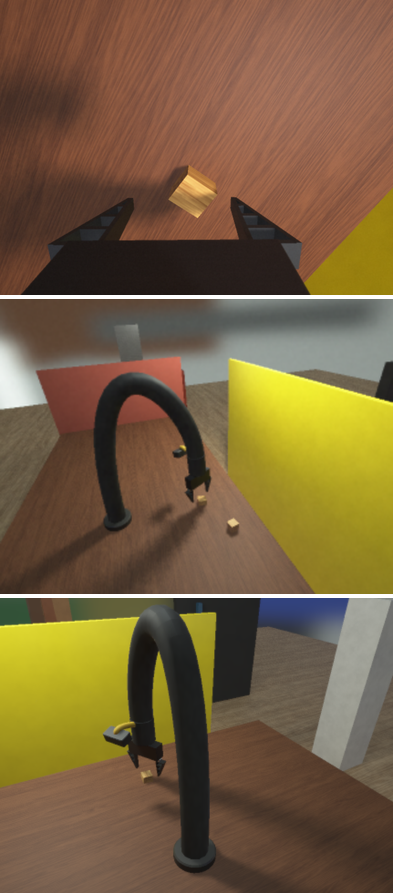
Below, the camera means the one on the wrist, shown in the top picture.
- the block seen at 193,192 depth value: 6.4 in.
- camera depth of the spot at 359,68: 6.2 in.
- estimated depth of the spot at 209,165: 7.0 in.
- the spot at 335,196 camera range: 7.4 in.
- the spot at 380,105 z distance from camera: 6.5 in.
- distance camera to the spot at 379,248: 19.1 in.
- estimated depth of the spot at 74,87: 6.3 in.
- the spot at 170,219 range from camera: 7.7 in.
